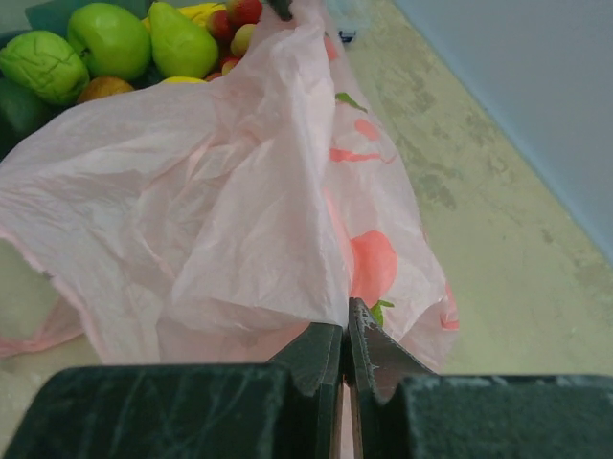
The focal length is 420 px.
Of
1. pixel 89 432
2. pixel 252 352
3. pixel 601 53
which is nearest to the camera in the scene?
pixel 89 432

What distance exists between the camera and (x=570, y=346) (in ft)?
1.580

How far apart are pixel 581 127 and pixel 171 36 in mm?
556

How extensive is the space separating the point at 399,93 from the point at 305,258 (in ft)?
1.806

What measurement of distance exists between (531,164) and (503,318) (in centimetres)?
28.4

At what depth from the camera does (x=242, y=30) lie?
1.508ft

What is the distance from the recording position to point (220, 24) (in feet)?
1.609

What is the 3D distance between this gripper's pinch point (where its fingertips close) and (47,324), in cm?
32.4

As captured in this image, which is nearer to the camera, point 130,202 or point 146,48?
point 130,202

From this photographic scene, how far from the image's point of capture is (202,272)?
0.509 ft

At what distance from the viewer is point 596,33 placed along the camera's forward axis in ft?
1.658

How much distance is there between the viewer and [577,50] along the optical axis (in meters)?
0.533

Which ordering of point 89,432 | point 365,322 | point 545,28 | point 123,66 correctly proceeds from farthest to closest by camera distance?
point 545,28, point 123,66, point 365,322, point 89,432

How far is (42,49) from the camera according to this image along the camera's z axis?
0.424m

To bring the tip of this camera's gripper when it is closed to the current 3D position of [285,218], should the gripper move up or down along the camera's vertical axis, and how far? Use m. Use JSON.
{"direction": "up", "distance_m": 0.032}

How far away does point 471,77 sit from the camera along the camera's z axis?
0.681m

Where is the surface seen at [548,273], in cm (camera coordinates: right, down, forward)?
(32.8, 5.9, 52.9)

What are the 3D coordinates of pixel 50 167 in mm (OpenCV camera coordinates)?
(-139, -34, 243)

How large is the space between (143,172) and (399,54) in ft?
1.807

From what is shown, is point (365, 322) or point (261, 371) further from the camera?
point (365, 322)

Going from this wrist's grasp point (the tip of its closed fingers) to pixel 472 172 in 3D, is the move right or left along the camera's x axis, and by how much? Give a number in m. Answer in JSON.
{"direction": "right", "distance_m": 0.228}

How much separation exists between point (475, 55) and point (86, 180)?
643mm

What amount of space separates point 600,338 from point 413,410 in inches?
24.17

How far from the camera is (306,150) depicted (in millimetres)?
161

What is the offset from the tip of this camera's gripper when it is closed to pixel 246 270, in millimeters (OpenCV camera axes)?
(-35, -14, 1)

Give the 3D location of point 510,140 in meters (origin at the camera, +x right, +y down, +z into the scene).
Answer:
(0.329, -0.145, 0.640)
